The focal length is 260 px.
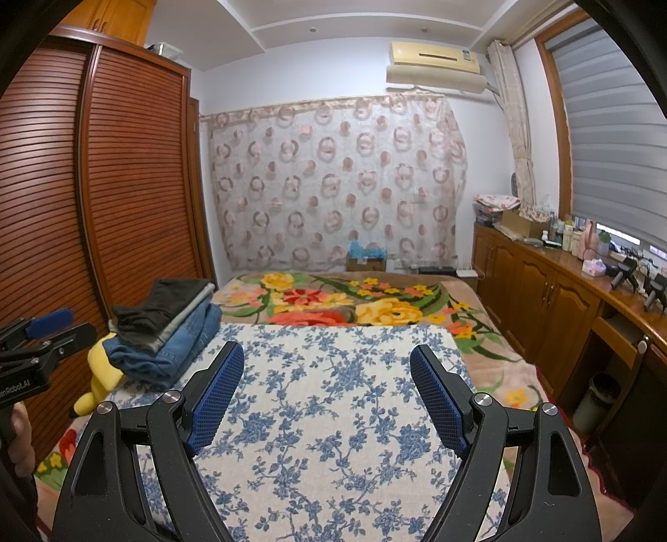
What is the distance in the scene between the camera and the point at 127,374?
368 mm

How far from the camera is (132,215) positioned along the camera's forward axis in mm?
848

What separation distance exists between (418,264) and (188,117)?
2077 millimetres

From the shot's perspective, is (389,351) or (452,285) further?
(452,285)

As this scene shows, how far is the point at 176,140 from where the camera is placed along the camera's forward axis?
1.072 m

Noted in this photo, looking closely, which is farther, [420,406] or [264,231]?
[264,231]

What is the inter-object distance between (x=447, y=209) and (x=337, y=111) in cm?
124.0

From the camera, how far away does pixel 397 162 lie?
1916 mm

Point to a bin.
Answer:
[595, 396]

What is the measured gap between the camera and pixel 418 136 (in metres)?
1.799

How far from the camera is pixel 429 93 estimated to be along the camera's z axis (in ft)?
5.372

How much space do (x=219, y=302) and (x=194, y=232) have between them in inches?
17.92

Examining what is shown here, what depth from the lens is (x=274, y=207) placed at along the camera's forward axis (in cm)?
217.7

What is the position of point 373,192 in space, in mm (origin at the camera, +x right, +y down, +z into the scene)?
(387, -696, 2047)

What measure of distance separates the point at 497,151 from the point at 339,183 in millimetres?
1507

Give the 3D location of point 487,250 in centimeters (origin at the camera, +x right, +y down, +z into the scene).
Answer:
(130.6, -20.8, 179.9)

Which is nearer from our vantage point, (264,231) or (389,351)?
(389,351)

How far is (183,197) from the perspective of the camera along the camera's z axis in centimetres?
121.5
